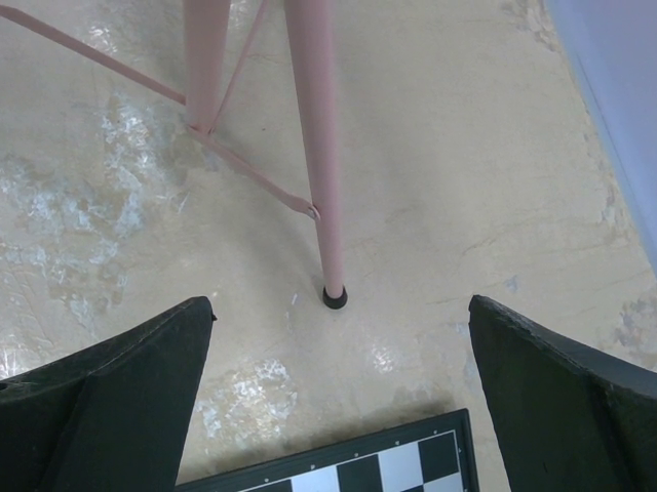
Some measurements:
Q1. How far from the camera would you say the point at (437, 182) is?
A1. Maybe 41.0 centimetres.

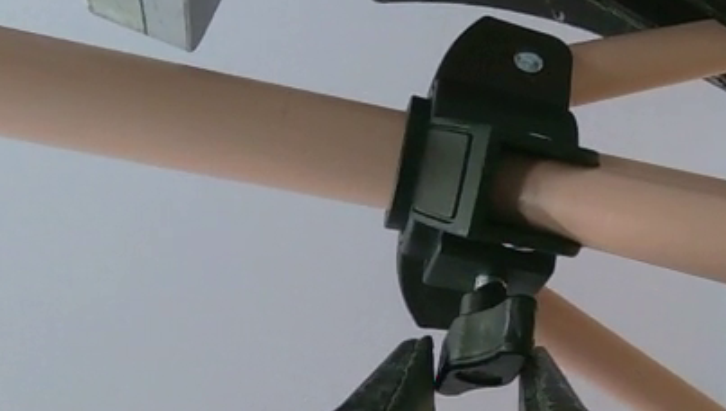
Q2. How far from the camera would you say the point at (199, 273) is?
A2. Maybe 57.0 centimetres.

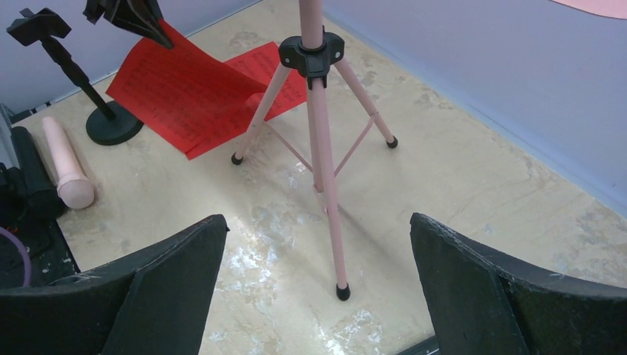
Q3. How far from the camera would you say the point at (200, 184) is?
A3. Maybe 56.4 centimetres.

